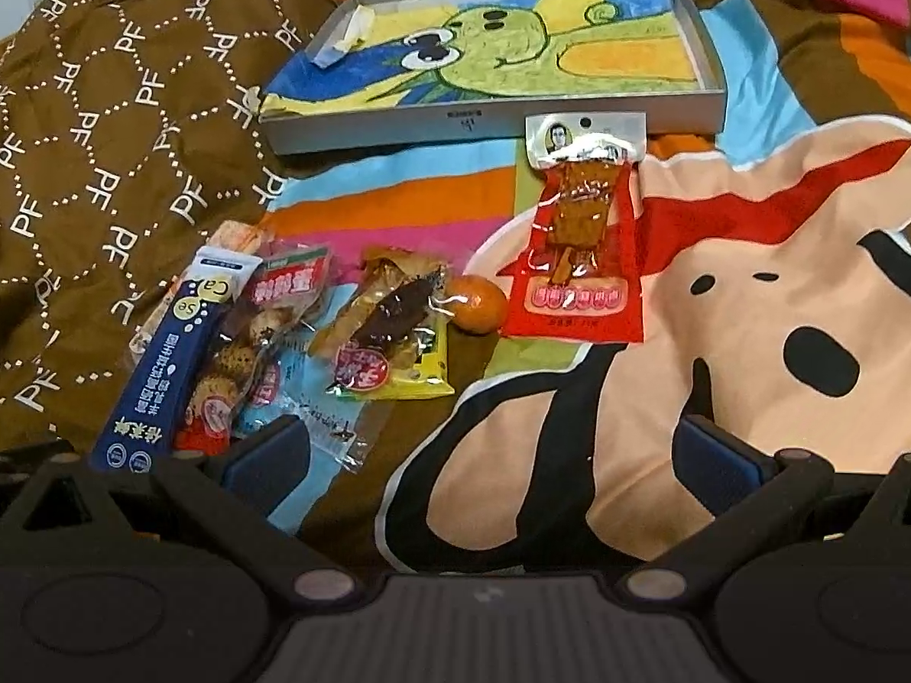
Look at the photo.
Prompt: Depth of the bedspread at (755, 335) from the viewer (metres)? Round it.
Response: ~0.24 metres

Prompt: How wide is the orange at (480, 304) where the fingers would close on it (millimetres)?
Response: ~36 millimetres

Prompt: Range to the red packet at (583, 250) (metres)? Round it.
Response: ~0.34 metres

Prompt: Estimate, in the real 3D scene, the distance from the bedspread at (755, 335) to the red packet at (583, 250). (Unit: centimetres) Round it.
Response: ~13 centimetres

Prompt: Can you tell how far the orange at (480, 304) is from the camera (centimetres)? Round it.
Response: ~31 centimetres

